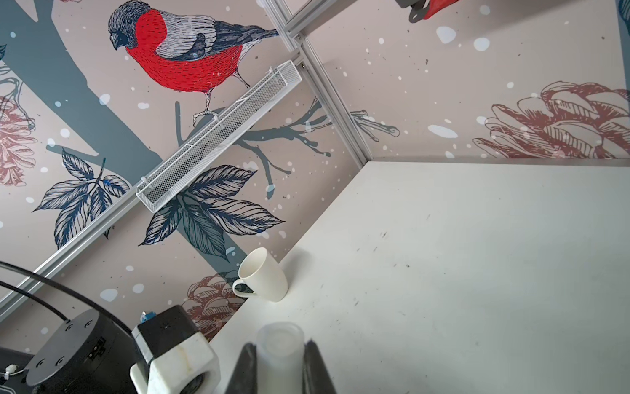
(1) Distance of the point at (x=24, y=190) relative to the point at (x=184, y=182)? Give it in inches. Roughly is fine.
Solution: I get 12in.
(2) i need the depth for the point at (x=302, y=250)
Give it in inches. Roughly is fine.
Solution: Its depth is about 29in.
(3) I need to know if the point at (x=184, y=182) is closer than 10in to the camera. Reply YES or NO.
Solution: NO
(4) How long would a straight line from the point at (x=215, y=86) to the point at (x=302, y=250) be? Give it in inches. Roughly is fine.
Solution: About 18in.
